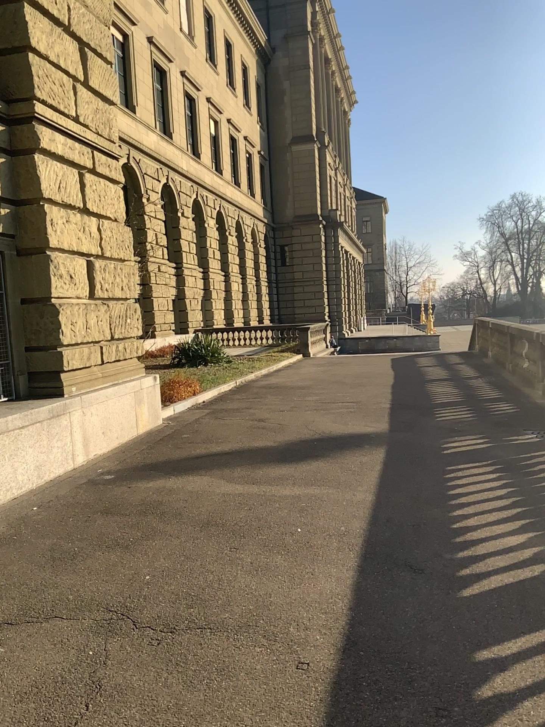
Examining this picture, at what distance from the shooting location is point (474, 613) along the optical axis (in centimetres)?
318

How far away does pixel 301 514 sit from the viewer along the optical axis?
15.3 feet

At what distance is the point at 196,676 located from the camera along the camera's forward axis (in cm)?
262

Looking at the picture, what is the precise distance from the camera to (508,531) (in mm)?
4250

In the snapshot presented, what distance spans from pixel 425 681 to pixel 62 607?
6.33 feet

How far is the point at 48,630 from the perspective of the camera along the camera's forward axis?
3018 millimetres

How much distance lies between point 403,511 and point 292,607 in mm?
1751

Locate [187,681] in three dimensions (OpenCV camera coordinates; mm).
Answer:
(-360, 1398, 2584)

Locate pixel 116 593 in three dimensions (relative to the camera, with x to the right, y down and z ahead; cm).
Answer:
(-87, 134, 340)

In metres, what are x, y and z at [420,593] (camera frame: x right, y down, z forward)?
(0.84, 1.34, 3.39)

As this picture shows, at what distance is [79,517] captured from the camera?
476 centimetres

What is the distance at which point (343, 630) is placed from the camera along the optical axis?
3.01 metres

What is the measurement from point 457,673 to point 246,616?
1073 millimetres

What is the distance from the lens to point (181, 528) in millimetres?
4340

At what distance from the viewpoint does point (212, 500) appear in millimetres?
4973
